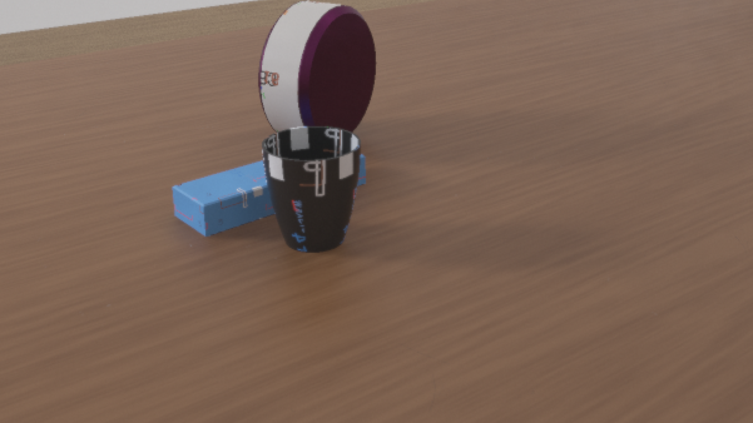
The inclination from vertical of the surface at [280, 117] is 23 degrees.
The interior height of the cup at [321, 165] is 4.1 cm.
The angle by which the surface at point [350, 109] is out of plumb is 0 degrees.
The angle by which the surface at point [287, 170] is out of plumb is 3 degrees.
